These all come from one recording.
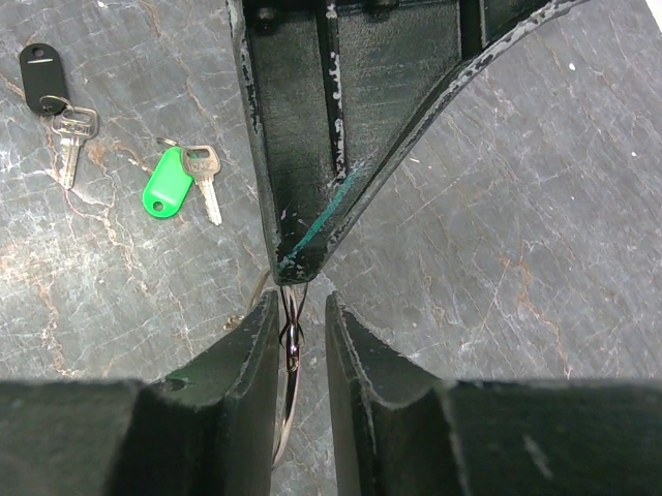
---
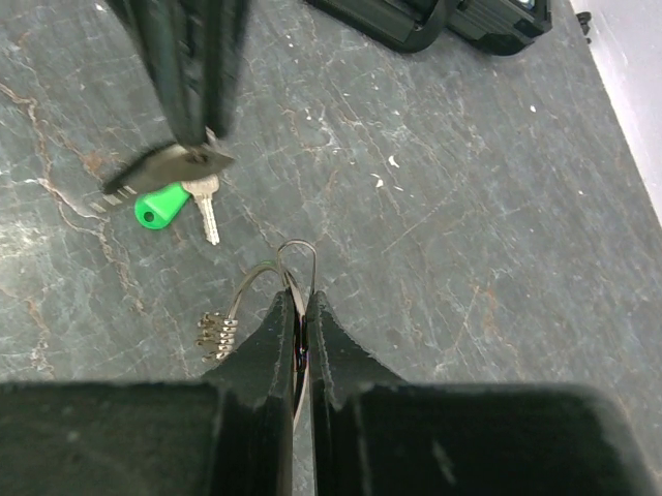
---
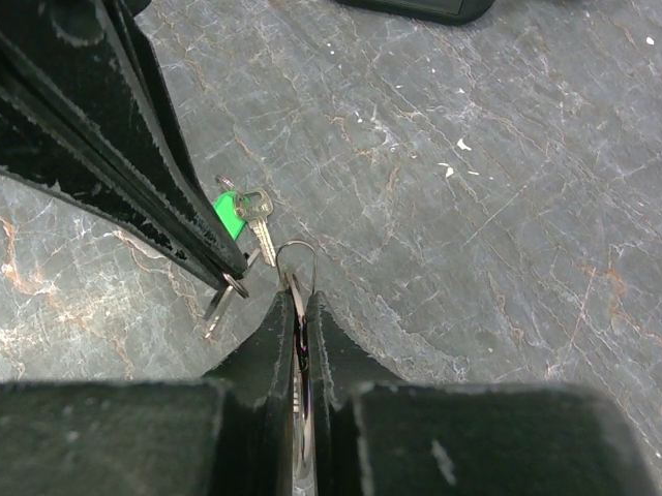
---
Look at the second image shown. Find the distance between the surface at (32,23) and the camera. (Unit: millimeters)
I'd estimate 251 millimetres.
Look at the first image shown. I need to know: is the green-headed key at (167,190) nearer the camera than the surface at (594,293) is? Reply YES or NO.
YES.
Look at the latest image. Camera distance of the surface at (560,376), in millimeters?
About 282 millimetres from the camera.
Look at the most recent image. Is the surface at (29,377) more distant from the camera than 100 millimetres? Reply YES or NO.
YES.
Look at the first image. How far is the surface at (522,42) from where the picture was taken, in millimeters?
Its depth is about 410 millimetres.
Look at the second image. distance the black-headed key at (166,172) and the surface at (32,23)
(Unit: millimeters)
208 millimetres
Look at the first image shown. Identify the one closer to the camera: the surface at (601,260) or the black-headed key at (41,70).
The black-headed key at (41,70) sits closer.
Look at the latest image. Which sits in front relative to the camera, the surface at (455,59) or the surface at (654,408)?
The closer one is the surface at (654,408).
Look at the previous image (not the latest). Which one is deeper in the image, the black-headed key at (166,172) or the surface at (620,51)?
The surface at (620,51), I'd say.
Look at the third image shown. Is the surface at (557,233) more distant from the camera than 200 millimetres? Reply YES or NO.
YES.
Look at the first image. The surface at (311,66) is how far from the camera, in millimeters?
Maybe 114 millimetres.
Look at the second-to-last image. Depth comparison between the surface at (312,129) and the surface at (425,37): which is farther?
That would be the surface at (425,37).
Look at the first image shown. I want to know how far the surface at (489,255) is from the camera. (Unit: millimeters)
Somewhere near 336 millimetres.
